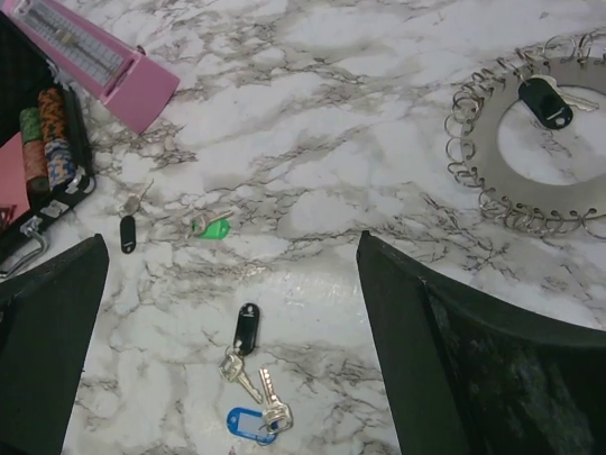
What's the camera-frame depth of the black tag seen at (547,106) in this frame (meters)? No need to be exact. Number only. 0.35
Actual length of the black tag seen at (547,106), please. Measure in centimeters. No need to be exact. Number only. 5
